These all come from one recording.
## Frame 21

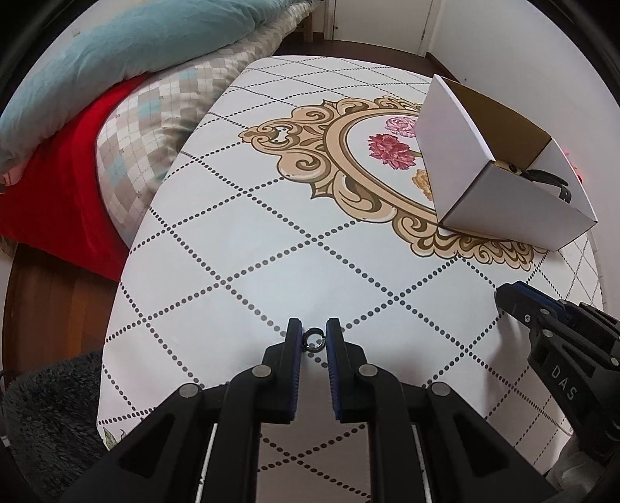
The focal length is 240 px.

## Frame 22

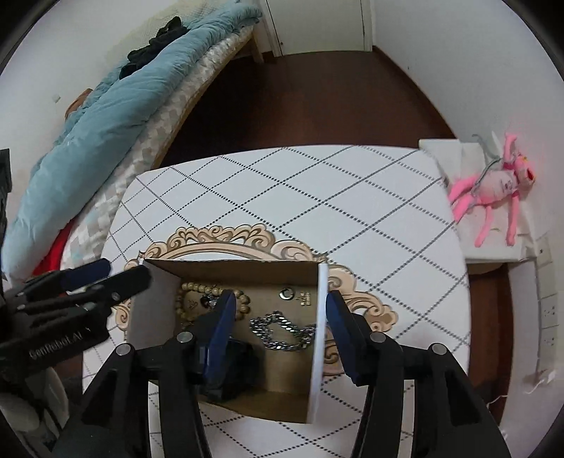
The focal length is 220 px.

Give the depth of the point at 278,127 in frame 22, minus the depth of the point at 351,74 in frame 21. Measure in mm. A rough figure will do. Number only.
744
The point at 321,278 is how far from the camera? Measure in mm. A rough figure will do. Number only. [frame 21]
140
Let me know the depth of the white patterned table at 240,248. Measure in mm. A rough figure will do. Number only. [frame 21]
146
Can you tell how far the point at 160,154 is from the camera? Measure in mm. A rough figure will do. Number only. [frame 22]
495
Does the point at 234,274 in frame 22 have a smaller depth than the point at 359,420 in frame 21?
No
